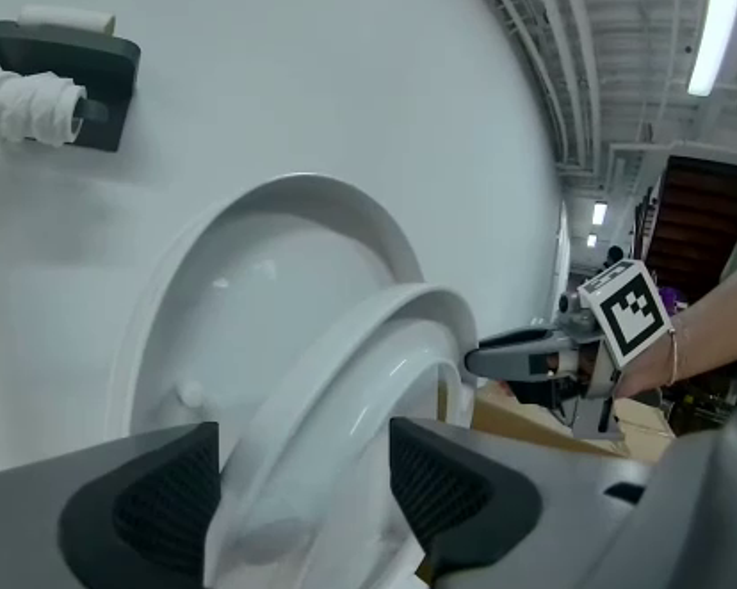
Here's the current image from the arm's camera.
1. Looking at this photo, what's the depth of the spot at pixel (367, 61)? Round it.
0.48m
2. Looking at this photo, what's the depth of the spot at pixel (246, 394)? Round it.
0.17m
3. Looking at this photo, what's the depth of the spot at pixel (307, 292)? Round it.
0.22m
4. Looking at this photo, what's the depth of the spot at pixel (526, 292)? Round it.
1.63m
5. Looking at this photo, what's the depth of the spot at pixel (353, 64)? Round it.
0.46m
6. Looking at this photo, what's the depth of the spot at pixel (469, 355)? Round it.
0.26m
